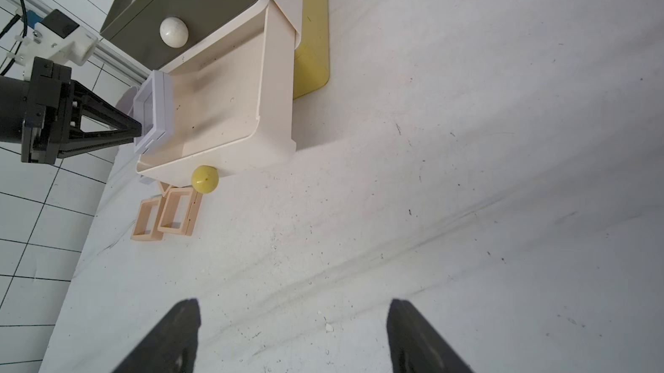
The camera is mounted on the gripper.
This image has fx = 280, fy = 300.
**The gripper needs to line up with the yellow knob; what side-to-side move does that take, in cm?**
left: 9.3 cm

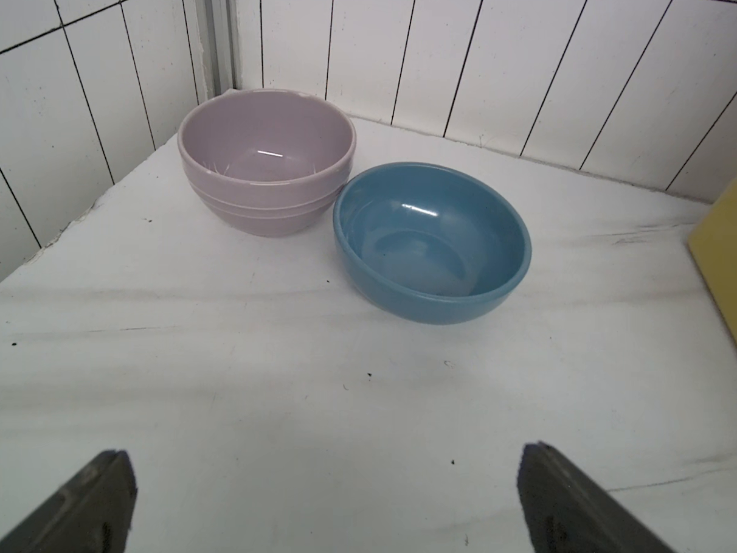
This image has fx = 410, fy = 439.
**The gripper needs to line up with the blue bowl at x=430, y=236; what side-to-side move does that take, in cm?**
right: 7.9 cm

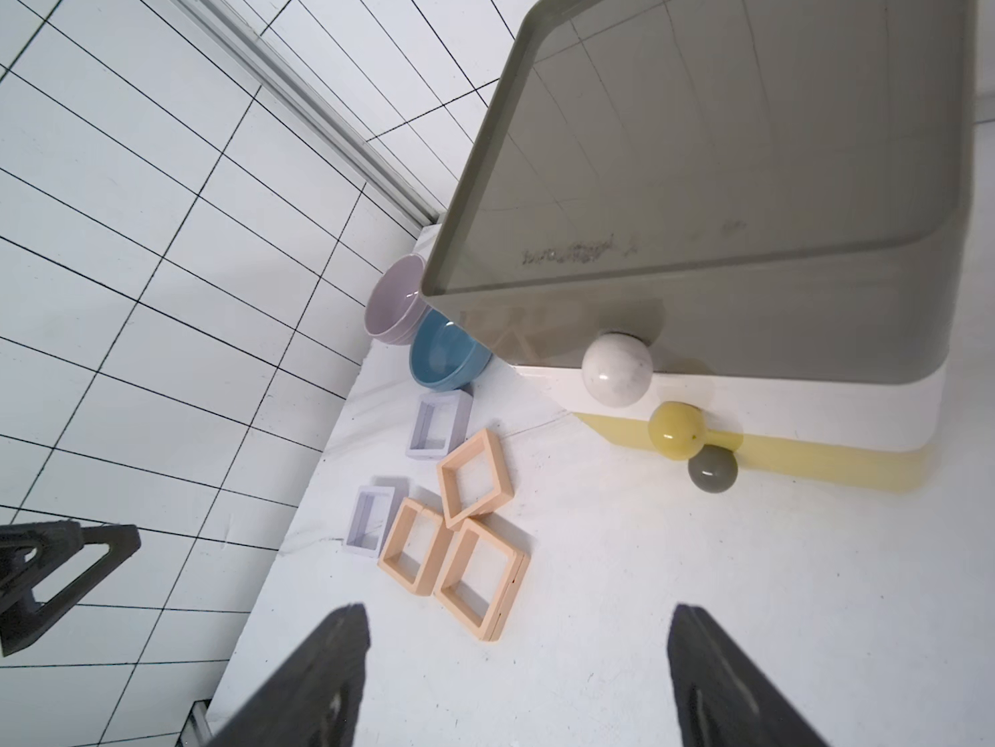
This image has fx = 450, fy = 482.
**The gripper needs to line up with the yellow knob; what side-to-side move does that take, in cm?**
right: 7.6 cm

